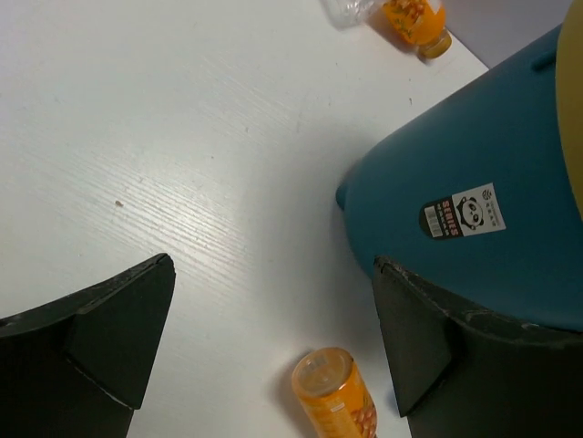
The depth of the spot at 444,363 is 81 millimeters.
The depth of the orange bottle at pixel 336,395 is 308 millimeters.
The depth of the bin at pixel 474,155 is 232 millimeters.
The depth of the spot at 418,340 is 97 millimeters.
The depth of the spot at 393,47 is 510 millimeters.
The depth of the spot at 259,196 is 383 millimeters.
